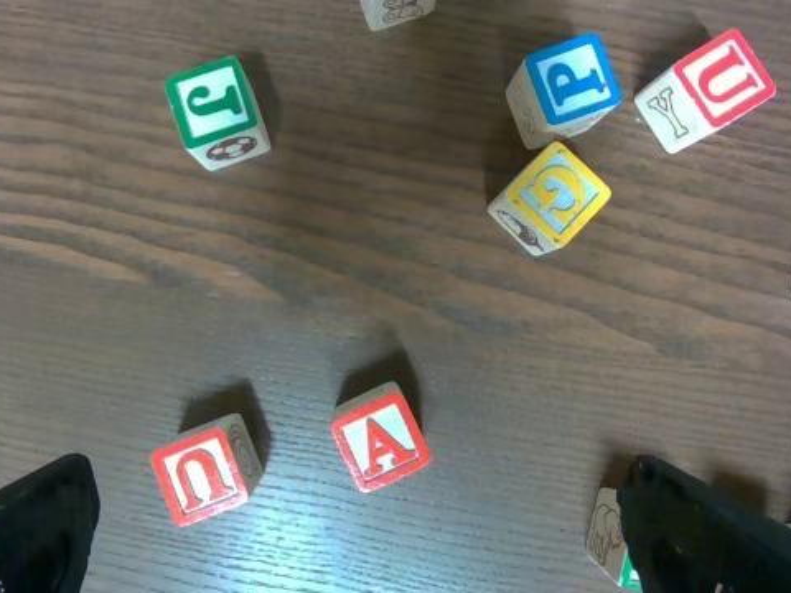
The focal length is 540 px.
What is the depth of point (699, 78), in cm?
20.2
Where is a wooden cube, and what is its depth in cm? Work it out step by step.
Location: (208, 466)
Edges: (162, 489), (256, 451)
Apparent size = √((256 − 162)² + (489 − 451)²) = 101 px
Real size ≈ 3.8 cm
Depth = focal length × real size / apparent size = 540 × 3.8 / 101 = 20.3 cm
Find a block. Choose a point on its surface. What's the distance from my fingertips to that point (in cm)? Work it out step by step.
Where the fingertips would meet: at (347, 487), depth ≈ 9.5 cm
Block: at (717, 83), depth ≈ 20.1 cm
Ahead = object depth − fingertip depth = 20.1 − 9.5 = 10.6 cm
Right of the fingertips ≈ 13.9 cm
Down from the fingertips ≈ -11.5 cm
Total distance = √(ahead² + right² + down²) = √(10.6² + 13.9² + (-11.5)²) = 20.9 cm
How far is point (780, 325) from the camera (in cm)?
22.7
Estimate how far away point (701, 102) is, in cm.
20.1
